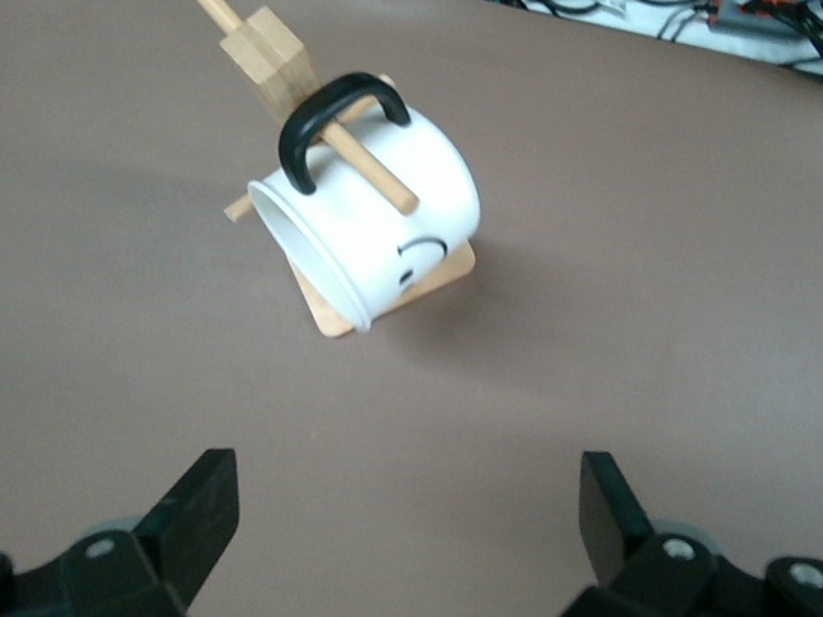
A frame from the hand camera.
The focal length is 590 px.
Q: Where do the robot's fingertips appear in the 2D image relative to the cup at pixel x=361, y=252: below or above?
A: In the 2D image, the robot's fingertips are below the cup at pixel x=361, y=252.
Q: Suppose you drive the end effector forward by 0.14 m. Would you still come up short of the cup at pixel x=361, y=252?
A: no
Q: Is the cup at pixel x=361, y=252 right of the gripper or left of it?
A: For the cup at pixel x=361, y=252, it's left.
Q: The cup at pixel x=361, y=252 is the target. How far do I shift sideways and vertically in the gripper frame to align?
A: The gripper should go 0.027 m left and 0.058 m up.
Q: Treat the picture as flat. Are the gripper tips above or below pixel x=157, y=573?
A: In the picture, the gripper tips are above pixel x=157, y=573.
